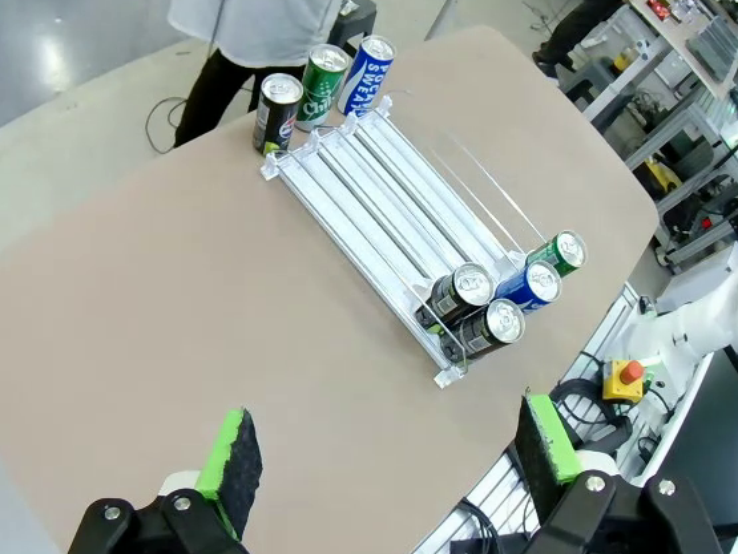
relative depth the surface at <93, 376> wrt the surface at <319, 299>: -13 cm
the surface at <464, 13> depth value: 253 cm
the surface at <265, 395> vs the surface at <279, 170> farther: the surface at <279, 170>
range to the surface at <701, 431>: 85 cm
